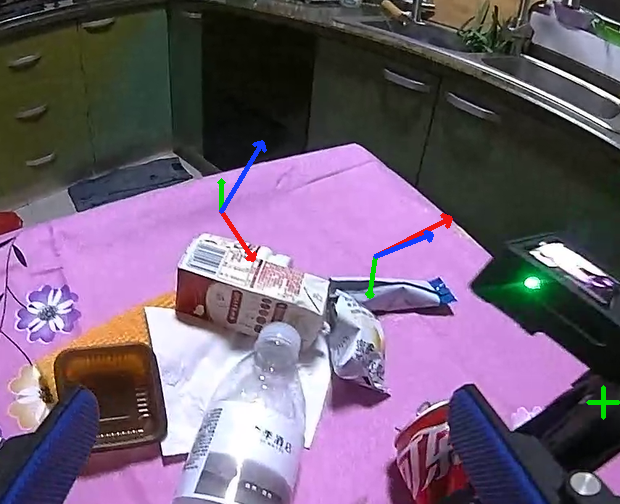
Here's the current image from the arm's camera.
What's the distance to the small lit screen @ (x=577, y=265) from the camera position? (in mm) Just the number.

196

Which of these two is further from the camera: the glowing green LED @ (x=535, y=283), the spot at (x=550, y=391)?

spot at (x=550, y=391)

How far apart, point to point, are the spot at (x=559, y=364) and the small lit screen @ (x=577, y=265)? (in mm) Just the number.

223

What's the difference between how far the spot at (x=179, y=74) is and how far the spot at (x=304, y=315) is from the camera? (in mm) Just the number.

1423

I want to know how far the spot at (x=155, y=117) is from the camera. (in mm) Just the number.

1889

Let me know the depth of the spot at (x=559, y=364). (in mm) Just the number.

367

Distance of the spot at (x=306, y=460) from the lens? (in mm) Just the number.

282

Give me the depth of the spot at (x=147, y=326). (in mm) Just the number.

328

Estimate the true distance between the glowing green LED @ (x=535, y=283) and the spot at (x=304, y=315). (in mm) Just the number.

192

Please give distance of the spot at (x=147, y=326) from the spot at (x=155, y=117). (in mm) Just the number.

1795

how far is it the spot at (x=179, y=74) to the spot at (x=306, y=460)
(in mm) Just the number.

1812

